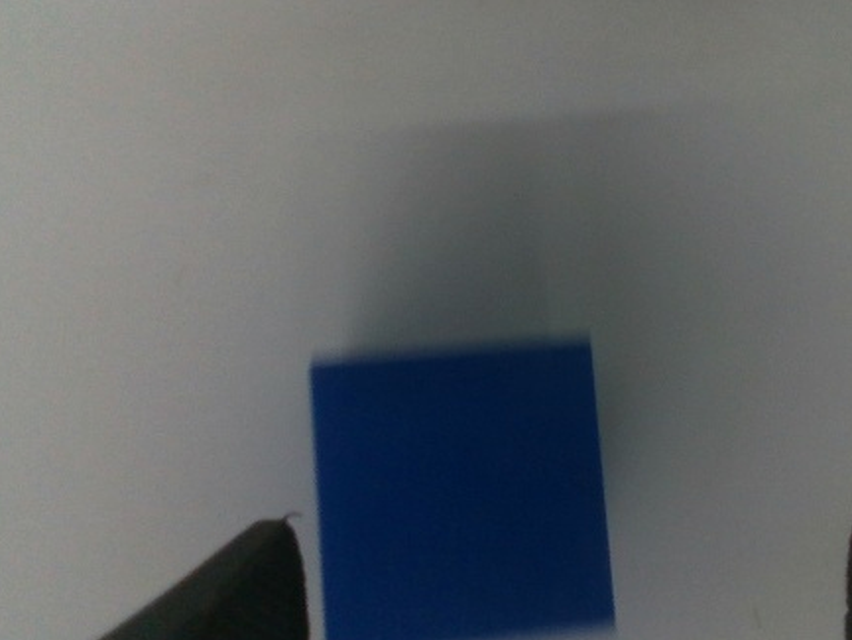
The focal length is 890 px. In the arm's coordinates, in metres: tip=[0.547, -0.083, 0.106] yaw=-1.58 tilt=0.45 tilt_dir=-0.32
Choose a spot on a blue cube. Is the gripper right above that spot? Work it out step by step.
Blue cube: pixel (463, 489)
Spot straight below the gripper: (542, 525)
Error right in the image ≈ -0.014 m
Error up in the image ≈ 0.007 m
Image right, in the arm's axes = (cos(yaw), sin(yaw)) = (cos(-1.58), sin(-1.58)) = (-0.009, -1.000)
Image up, in the arm's axes = (-sin(yaw), cos(yaw)) = (1.000, -0.009)
Move = error right · image right + error up · image up = -0.014 · (-0.009, -1.000) + 0.007 · (1.000, -0.009) = (0.007, 0.014) m
Goal = tip + move = (0.547, -0.083) + (0.007, 0.014) = (0.554, -0.069) m
Distance to move = √(0.007² + 0.014²) = 0.016 m
Lined up (within 0.02 m)? 0.016 < 0.02, so yes
